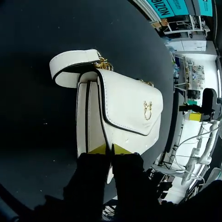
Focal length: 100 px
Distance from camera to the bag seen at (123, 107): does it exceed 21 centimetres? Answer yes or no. no
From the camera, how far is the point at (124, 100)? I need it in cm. 11.6 centimetres
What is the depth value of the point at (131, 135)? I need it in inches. 5.3 inches
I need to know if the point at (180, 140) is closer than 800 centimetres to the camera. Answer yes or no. yes
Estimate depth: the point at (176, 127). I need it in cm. 90.1 centimetres
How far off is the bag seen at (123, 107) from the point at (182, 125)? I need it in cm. 461.7 centimetres
